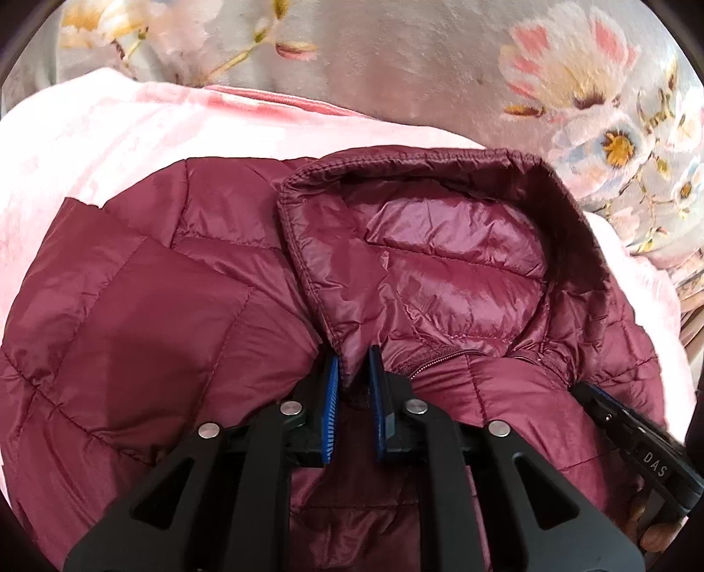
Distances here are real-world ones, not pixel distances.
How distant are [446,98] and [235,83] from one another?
0.772 feet

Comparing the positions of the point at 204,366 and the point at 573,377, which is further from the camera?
the point at 573,377

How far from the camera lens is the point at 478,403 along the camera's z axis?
0.111 m

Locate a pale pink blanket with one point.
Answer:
(88, 145)

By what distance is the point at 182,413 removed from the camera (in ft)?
0.259

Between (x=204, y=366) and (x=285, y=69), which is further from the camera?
(x=285, y=69)

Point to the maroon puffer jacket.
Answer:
[154,317]

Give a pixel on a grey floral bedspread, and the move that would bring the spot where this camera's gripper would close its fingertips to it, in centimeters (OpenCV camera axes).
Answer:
(396,57), offset (4.4, -25.6, 6.1)

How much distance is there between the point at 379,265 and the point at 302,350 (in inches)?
2.48

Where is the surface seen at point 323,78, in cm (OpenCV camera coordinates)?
(-2.9, -21.8, 22.3)

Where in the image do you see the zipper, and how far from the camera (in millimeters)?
[440, 359], 130 millimeters

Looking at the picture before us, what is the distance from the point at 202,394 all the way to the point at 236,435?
3.1cm

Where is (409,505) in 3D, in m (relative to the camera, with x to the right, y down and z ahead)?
(0.022, 0.083, 0.075)

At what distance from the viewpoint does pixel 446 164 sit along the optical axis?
14.5cm

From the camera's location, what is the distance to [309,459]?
2.43 inches

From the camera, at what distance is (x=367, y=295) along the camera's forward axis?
12.9 centimetres

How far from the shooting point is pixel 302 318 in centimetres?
12.1

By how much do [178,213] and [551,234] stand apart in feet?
0.860

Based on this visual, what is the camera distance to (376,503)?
7.6 cm

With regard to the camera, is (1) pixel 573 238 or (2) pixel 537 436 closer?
(2) pixel 537 436

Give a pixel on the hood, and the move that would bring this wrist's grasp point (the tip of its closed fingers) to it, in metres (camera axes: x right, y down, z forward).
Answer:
(440, 247), offset (0.057, -0.059, 0.035)

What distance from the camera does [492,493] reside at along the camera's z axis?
47mm
